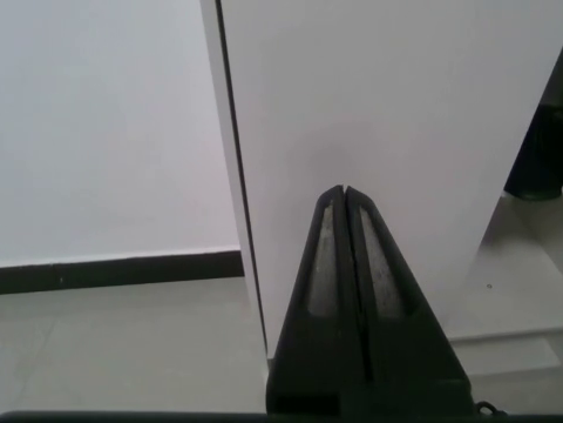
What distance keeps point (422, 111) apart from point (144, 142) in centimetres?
38.2

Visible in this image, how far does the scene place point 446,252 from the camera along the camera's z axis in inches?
13.07

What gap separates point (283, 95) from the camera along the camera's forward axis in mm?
226

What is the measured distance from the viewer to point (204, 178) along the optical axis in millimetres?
551

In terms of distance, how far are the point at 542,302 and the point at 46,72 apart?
26.08 inches

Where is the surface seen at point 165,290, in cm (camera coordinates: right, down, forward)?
(-19.4, 13.4, 66.7)

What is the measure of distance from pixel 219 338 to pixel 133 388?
0.433 ft

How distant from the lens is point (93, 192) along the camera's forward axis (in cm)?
56.2

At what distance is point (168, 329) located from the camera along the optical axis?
0.61 m

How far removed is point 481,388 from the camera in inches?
20.43

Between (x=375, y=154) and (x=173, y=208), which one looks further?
(x=173, y=208)

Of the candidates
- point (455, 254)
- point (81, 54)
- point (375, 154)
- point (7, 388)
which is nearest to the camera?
point (375, 154)

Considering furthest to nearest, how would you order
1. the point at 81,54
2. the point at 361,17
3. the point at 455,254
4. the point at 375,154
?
the point at 81,54 > the point at 455,254 > the point at 375,154 > the point at 361,17

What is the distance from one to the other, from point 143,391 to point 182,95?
1.317 ft

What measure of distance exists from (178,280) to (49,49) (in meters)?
0.38

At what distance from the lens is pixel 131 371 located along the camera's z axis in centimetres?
56.8

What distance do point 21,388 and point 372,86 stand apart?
2.048 feet

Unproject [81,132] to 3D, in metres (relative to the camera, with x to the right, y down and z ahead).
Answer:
(-0.248, -0.099, 0.502)

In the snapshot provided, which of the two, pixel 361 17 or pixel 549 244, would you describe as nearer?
pixel 361 17

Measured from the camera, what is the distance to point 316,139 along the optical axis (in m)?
0.25

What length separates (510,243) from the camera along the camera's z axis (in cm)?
54.8

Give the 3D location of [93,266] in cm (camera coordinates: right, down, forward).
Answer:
(-30.1, 8.8, 64.4)

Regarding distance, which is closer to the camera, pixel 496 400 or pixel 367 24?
pixel 367 24
